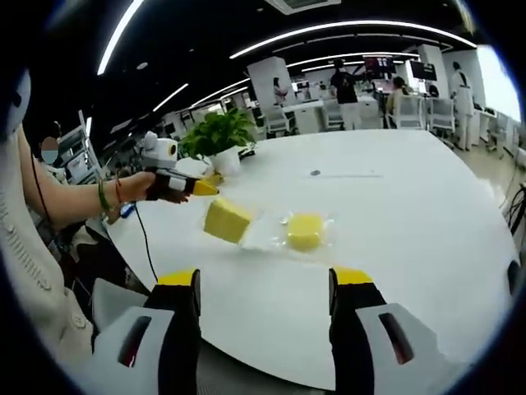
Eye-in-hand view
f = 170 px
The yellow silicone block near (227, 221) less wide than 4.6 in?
Yes

